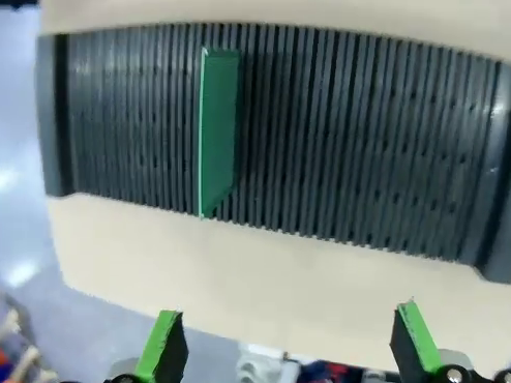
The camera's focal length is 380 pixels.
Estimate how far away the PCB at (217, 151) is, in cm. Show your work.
Real size ≈ 12.5 cm
Endpoints: (215, 212), (222, 48)
Size in the image = sqrt((222 - 215)^2 + (212 - 48)^2) = 164 px
Depth = focal length * real size / size in the image = 380 * 12.5 / 164 = 29.0 cm
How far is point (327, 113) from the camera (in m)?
0.290
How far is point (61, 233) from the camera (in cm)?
43.2
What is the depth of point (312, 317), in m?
0.374
